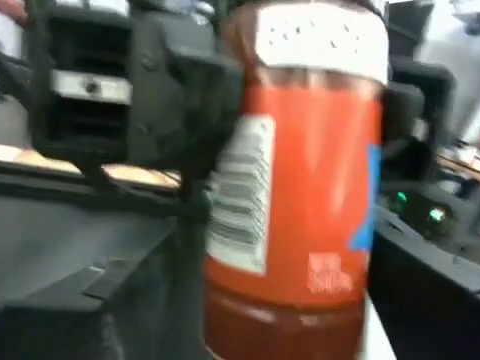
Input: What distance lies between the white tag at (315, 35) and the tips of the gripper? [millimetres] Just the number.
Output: 62
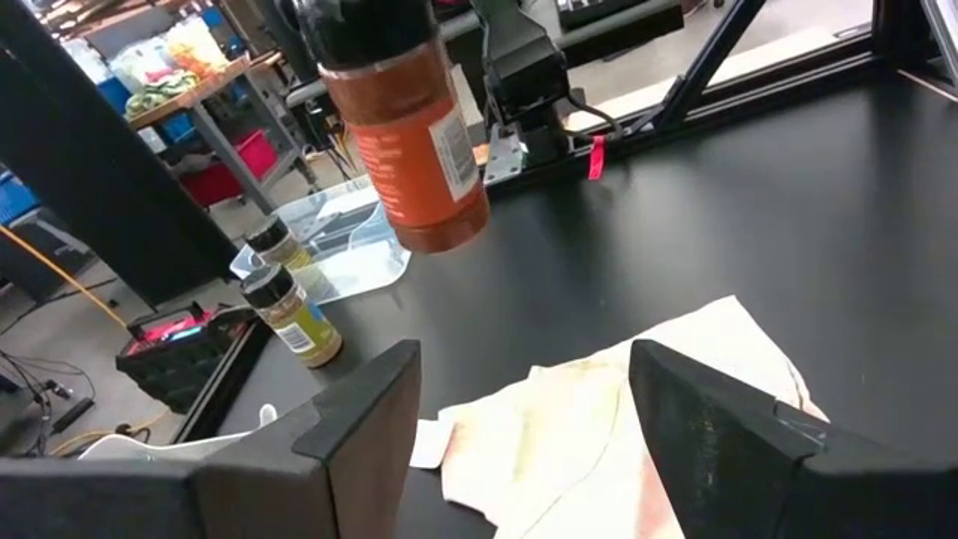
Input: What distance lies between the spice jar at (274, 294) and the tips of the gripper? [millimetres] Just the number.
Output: 378
